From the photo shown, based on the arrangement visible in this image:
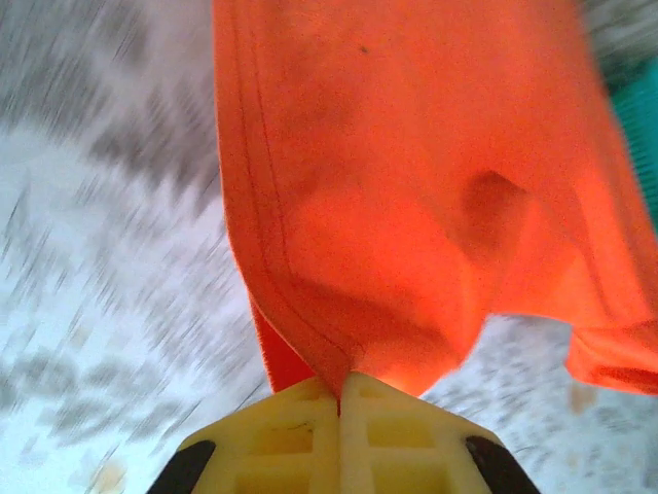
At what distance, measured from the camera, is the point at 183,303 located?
0.219 m

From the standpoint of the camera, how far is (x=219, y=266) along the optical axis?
0.234m

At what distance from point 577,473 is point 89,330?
20.38 inches

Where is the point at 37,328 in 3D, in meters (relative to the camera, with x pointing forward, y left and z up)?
(0.179, 0.133, -0.037)

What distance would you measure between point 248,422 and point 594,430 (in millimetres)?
574

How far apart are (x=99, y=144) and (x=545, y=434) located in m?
0.479

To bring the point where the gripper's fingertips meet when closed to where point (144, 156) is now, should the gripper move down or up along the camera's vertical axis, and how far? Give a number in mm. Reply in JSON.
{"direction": "up", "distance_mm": 84}

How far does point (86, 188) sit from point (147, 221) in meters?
0.032

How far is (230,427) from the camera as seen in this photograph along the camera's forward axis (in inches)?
2.68

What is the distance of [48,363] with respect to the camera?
179mm

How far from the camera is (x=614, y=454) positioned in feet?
1.681

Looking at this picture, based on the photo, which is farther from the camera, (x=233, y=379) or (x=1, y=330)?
(x=233, y=379)

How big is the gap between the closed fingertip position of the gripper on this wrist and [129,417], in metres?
0.152

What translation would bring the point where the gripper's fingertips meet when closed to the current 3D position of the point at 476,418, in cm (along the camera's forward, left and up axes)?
(26.1, -12.6, -11.8)

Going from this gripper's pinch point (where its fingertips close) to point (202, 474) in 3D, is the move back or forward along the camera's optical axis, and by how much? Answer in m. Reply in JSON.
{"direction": "back", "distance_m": 0.038}

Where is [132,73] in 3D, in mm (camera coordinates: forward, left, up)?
(220, 111, 96)

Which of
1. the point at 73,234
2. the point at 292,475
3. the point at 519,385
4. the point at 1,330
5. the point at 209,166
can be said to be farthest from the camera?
the point at 519,385

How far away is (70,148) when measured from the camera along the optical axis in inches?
7.74

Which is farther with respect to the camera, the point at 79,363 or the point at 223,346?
the point at 223,346

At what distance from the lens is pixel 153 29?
0.231 m

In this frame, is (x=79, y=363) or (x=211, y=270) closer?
(x=79, y=363)

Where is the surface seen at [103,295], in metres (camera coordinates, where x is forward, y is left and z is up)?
(0.196, 0.113, -0.024)

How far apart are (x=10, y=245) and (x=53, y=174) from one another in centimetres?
3.8

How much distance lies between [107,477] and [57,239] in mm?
114

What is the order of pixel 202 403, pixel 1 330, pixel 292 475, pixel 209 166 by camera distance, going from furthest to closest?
1. pixel 209 166
2. pixel 202 403
3. pixel 1 330
4. pixel 292 475

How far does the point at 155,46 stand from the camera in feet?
0.754

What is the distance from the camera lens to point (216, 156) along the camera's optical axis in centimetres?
24.2
